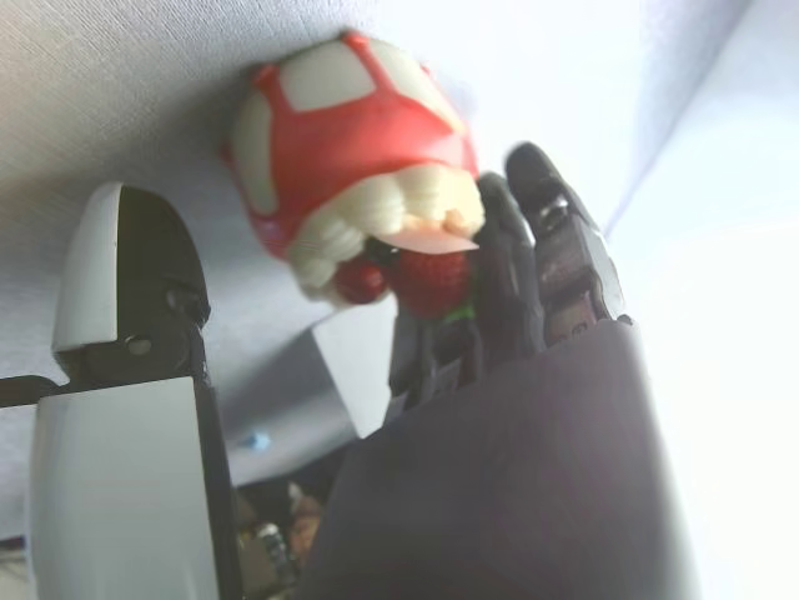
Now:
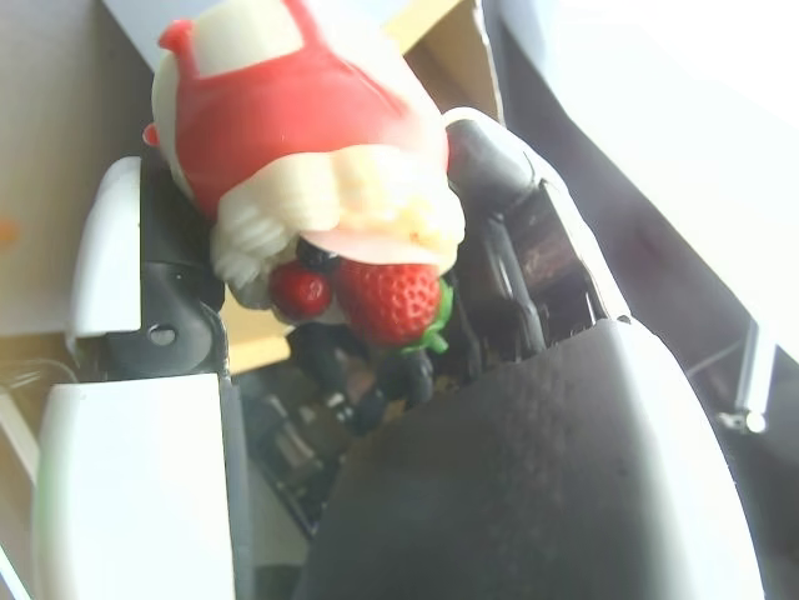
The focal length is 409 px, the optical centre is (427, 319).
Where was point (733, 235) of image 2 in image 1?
[758, 544]
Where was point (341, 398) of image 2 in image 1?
[278, 530]
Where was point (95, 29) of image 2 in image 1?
[289, 345]
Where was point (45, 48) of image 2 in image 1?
[241, 360]
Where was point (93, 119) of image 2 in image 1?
[238, 392]
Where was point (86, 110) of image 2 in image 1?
[238, 388]
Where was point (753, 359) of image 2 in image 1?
out of view
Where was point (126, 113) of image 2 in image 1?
[268, 384]
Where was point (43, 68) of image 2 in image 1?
[227, 371]
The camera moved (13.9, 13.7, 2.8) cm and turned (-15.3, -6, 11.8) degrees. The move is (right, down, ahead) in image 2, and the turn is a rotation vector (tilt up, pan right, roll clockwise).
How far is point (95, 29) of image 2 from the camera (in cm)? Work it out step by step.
Match in image 1: (289, 345)
Lens distortion: too large to triangulate
Estimated depth ≈ 24.1 cm
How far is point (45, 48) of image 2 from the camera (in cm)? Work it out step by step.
Match in image 1: (241, 360)
Lens distortion: too large to triangulate
Estimated depth ≈ 23.2 cm
